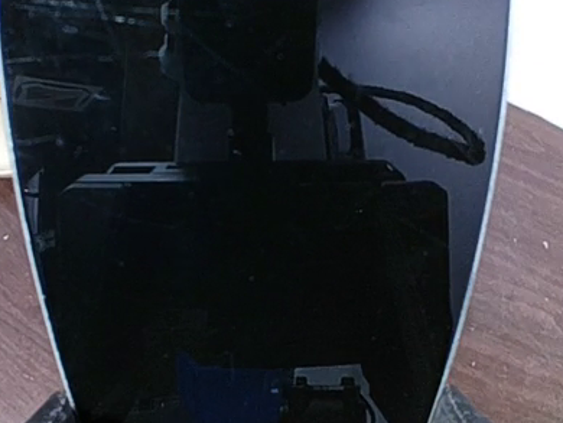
the point at <469, 15> depth estimate: 0.061 metres
less depth (the point at <106, 264> vs the point at <546, 348>): The point at <106, 264>
sensor-to-point at <20, 117> distance: 0.061 metres
point-to-point distance the point at <469, 15>–the point at <106, 264>: 0.066 metres
the point at <550, 172> distance to camera: 0.444 metres
camera range to the point at <52, 373>: 0.322 metres
the point at <477, 6> z-depth: 0.061 metres
